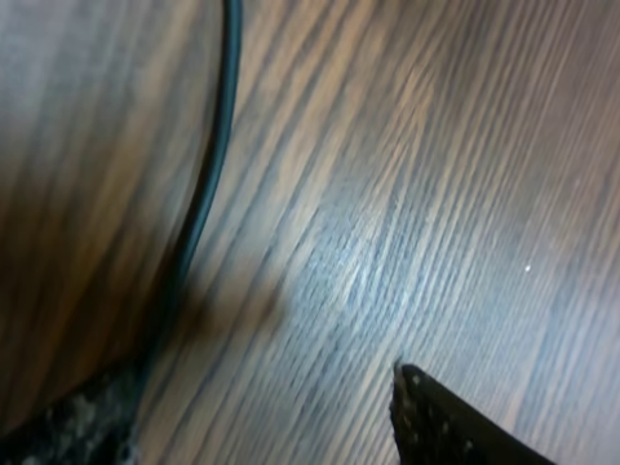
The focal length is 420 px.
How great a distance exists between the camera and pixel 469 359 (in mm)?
152

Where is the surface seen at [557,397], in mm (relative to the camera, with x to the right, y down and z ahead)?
(101, 68, 182)

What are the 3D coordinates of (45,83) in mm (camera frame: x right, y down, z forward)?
(-52, -30, 78)

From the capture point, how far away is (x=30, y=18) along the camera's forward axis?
7.5 cm

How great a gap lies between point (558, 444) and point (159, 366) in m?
0.179

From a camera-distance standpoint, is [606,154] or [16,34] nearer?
[16,34]

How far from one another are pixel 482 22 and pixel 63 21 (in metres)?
0.112

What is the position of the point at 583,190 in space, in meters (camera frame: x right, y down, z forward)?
(0.100, -0.015, 0.164)

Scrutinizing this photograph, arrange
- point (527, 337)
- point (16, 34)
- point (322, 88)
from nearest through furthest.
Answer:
point (16, 34) < point (322, 88) < point (527, 337)

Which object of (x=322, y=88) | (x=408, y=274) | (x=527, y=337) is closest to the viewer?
(x=322, y=88)

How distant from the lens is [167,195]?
3.67 inches

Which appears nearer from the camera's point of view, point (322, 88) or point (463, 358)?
point (322, 88)

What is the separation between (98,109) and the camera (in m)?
0.084

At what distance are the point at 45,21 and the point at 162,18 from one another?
2.3 cm

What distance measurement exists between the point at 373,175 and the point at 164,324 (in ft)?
0.223

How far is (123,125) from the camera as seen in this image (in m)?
0.086

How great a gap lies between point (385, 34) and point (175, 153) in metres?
0.064

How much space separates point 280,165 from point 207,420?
0.228 ft

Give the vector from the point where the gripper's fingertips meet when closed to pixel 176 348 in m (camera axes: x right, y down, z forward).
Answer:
(-0.023, -0.005, 0.006)

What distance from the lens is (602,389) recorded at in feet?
0.646

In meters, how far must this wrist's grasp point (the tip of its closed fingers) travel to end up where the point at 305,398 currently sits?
0.032

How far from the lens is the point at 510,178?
14.4 centimetres

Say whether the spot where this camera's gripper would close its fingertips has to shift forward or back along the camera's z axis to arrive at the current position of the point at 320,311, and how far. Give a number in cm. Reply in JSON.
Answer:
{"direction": "forward", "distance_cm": 2.4}

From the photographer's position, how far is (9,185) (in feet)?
0.257

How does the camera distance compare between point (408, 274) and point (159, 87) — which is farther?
point (408, 274)

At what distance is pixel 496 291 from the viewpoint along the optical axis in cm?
15.2

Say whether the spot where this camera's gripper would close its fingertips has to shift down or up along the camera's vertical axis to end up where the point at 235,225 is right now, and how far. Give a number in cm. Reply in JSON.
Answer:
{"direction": "up", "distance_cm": 3.6}
